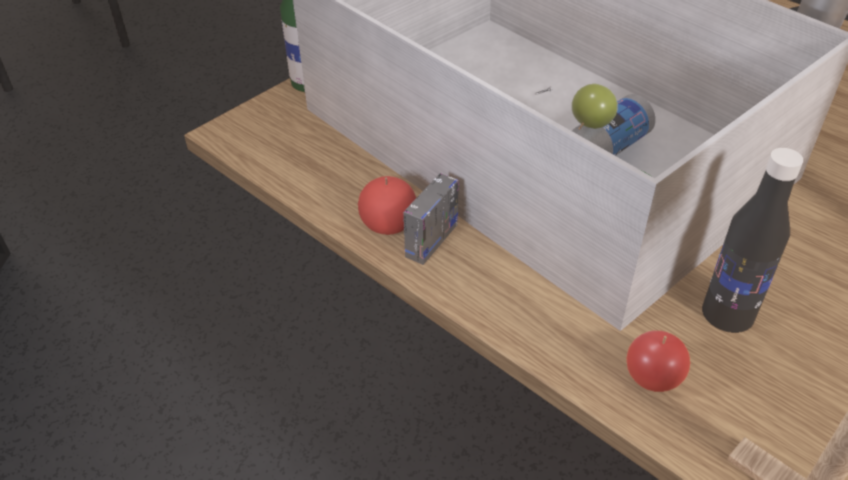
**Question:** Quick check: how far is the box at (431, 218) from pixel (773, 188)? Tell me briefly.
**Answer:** Straight line: 0.381 m.

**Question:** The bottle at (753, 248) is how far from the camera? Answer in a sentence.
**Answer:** It's 0.850 m away.

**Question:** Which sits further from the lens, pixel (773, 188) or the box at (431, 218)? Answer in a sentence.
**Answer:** My answer is the box at (431, 218).

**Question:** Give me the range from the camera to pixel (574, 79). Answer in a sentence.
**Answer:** That's 1.311 m.

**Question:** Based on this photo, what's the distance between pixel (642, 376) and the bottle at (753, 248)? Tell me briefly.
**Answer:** Best guess: 0.175 m.

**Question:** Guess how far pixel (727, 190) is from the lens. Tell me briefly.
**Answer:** About 0.946 m from the camera.

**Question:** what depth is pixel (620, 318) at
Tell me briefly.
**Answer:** Somewhere near 0.932 m.

